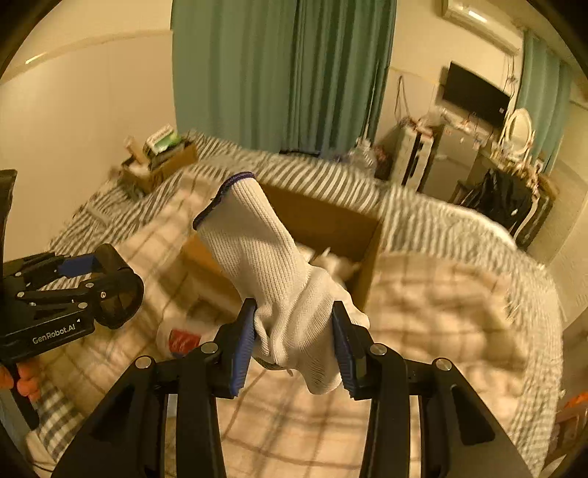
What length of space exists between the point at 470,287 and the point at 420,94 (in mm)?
2142

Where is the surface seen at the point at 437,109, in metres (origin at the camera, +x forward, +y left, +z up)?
(1.533, -1.359, 1.300)

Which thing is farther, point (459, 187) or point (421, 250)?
point (459, 187)

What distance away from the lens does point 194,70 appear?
2.530 ft

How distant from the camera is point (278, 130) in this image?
201.5 centimetres

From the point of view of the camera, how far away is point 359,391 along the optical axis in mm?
62

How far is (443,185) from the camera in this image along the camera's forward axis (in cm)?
165.3

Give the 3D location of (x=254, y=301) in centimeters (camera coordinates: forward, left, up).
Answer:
(11.1, 2.0, -2.7)

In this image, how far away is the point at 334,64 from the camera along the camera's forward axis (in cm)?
163.0

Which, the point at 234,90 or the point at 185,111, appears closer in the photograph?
the point at 185,111

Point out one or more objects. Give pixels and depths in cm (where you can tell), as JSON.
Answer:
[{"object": "box", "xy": [368, 243]}, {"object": "white knit glove", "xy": [265, 253], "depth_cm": 11.3}, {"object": "red label", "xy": [180, 340], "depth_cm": 22.3}]

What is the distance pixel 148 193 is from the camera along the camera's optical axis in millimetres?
510

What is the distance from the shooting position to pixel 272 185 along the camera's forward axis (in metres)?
0.353

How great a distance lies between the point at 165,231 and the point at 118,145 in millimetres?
533

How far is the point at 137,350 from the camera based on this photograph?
0.773 feet

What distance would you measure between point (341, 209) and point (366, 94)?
2123 millimetres

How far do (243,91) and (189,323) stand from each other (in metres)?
1.488
